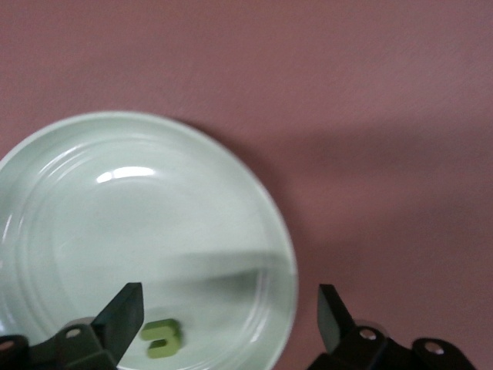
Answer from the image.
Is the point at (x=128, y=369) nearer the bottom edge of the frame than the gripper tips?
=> Yes
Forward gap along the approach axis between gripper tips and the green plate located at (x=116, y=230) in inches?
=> 1.2
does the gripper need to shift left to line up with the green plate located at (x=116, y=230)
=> Yes
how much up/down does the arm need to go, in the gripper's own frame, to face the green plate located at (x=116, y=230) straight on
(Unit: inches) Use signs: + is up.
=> 1.3
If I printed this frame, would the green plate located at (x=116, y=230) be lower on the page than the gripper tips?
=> No
